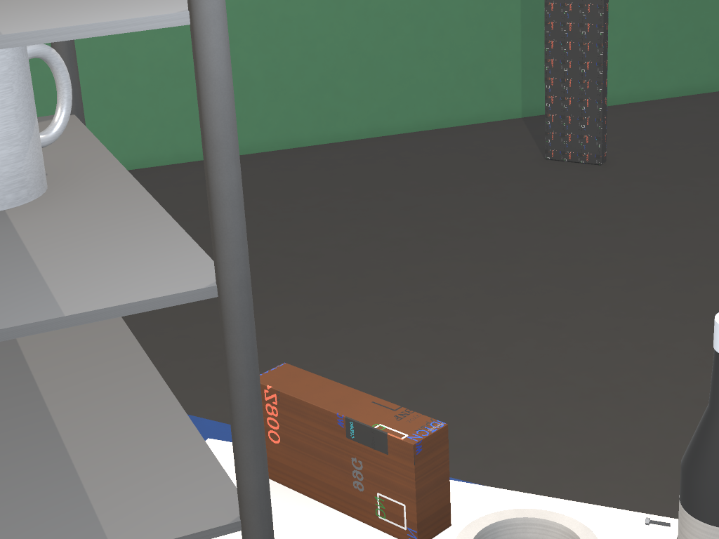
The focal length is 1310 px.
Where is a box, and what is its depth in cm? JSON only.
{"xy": [357, 453], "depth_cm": 94.9}
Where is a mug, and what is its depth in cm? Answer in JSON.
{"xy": [23, 123], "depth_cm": 79.5}
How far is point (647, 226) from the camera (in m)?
3.398
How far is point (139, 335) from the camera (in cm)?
292.4
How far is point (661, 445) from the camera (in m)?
2.345
